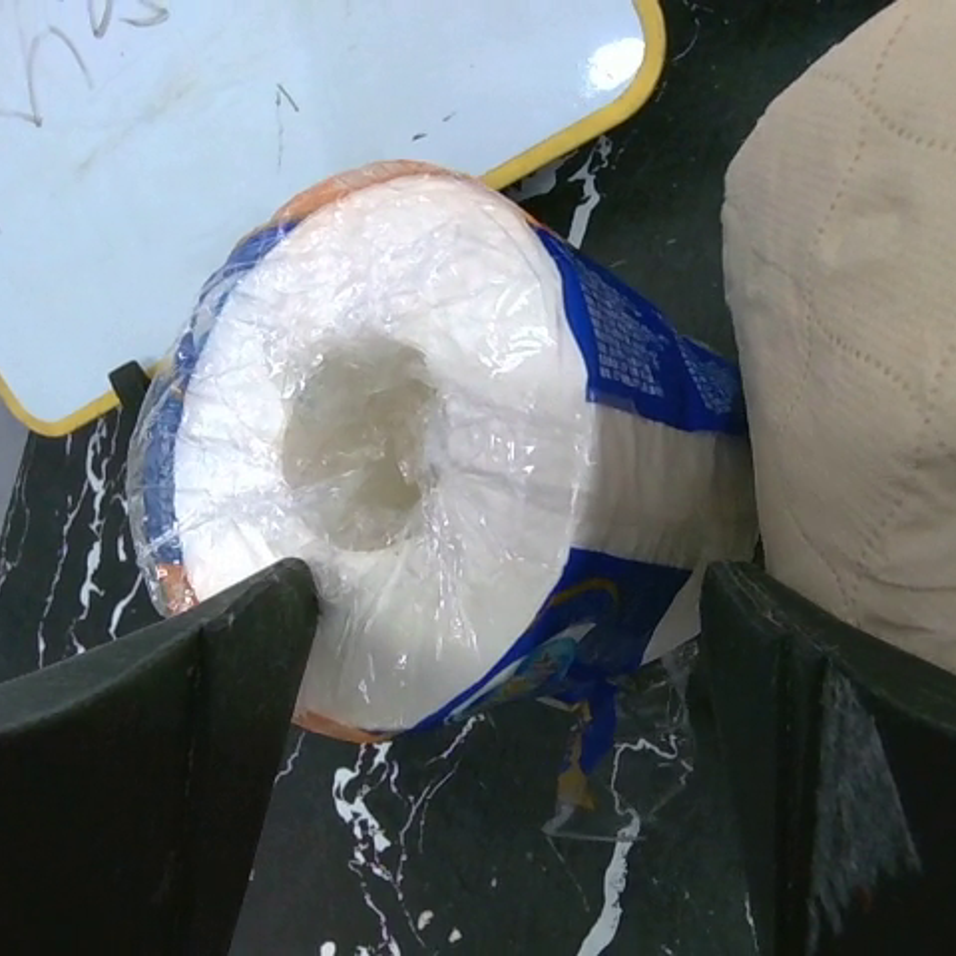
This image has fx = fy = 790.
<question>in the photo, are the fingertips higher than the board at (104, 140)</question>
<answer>no</answer>
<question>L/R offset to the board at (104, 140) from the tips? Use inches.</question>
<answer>left by 5.6 in</answer>
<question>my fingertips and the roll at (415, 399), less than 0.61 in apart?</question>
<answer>no</answer>
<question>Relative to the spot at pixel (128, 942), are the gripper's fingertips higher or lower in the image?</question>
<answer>higher</answer>
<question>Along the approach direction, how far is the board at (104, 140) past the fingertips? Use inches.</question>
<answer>~7.1 in</answer>
